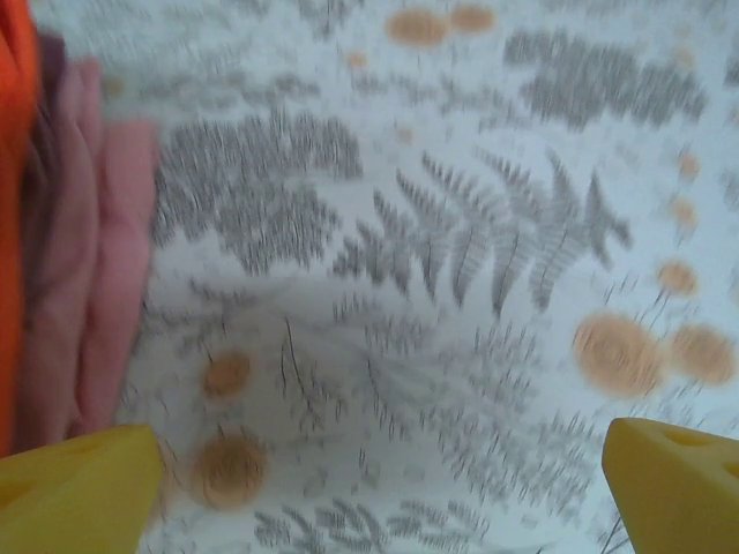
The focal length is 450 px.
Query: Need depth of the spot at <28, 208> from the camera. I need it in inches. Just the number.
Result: 6.4
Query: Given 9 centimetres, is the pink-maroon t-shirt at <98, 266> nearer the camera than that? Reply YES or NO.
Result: NO
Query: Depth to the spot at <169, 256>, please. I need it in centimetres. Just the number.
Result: 21.6
